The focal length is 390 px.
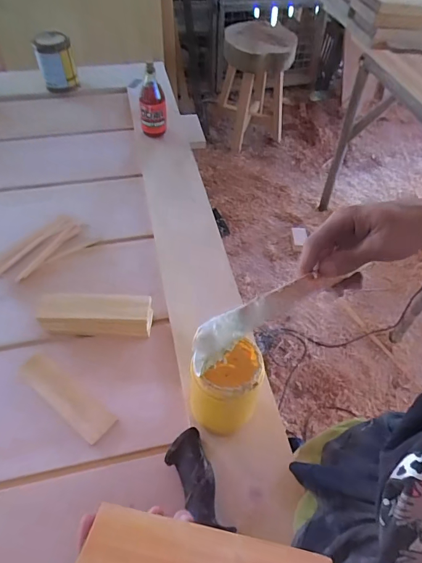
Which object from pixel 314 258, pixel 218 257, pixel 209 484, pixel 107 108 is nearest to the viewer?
pixel 314 258

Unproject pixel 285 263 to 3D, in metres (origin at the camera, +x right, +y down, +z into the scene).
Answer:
(0.355, -0.087, 1.864)

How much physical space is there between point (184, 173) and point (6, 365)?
0.587m

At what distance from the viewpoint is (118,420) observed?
0.586m

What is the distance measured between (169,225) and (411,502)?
66.0 centimetres

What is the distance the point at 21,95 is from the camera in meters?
1.199

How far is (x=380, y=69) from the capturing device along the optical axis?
1458 millimetres

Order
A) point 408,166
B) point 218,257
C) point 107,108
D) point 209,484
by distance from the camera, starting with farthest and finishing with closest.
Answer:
point 408,166 → point 107,108 → point 218,257 → point 209,484

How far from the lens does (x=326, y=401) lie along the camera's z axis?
4.807ft

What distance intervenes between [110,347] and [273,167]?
2049mm

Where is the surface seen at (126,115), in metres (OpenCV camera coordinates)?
(-0.249, -0.491, 1.154)

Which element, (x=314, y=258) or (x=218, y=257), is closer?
(x=314, y=258)

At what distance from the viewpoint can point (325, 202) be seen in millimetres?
2050

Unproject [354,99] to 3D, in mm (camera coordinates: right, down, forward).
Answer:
(617, -781, 1680)

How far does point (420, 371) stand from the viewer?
4.931 ft

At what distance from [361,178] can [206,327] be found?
2.369 metres

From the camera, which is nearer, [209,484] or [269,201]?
[209,484]

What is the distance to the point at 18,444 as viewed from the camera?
0.558 m

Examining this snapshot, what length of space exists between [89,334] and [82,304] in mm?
57

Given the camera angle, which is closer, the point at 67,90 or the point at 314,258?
the point at 314,258

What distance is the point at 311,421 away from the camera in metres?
1.419

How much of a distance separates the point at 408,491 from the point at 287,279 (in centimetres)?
157.6

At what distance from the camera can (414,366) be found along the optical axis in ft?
4.986
